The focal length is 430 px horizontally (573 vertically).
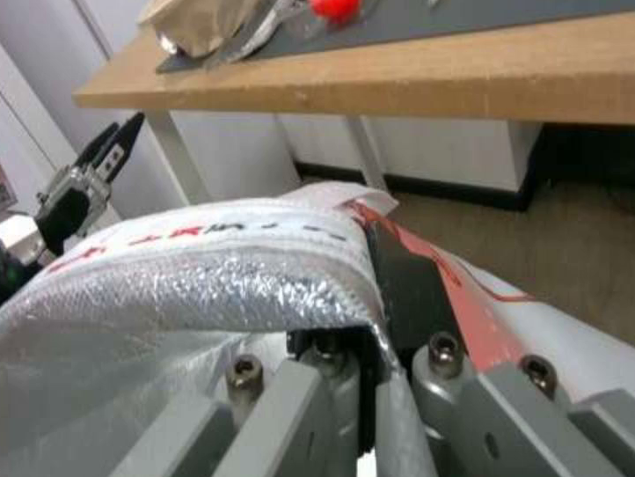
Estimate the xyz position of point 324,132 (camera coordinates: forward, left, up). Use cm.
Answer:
(152.1, -2.7, 28.3)

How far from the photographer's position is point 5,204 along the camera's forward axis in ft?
1.164

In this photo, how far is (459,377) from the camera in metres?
0.092

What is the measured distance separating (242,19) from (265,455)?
48.1 centimetres

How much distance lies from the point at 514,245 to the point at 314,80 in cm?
92.7

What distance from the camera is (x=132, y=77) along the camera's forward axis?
0.645 meters

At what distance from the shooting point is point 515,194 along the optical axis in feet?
3.671

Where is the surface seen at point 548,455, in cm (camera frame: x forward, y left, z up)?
(6.6, -3.6, -2.5)

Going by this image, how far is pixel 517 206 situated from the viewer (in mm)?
1131

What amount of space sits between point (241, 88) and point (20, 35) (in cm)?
100.3

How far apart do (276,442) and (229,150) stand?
4.905 feet

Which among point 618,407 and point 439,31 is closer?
point 618,407

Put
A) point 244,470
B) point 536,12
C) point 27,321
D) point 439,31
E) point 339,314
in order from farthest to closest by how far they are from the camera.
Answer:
point 439,31
point 536,12
point 27,321
point 339,314
point 244,470

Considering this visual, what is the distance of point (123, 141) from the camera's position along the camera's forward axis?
38.7 centimetres

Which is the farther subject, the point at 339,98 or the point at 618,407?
the point at 339,98

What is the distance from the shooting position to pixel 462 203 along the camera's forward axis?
1258mm

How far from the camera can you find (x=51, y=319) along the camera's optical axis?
117 millimetres

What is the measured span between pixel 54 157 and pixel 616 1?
1.145 m

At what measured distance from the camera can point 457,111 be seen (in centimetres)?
23.5

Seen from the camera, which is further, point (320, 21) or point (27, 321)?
point (320, 21)

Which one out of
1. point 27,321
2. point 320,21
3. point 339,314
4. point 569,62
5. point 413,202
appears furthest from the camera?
point 413,202

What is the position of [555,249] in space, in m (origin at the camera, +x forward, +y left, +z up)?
(1.020, -0.576, -0.020)

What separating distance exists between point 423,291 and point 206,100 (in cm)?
38.3
